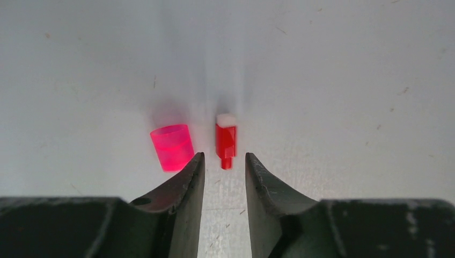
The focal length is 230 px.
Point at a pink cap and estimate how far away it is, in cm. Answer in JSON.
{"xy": [171, 138], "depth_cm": 15.7}
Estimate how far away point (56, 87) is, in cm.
15.6
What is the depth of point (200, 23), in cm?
14.6
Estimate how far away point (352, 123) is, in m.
0.17
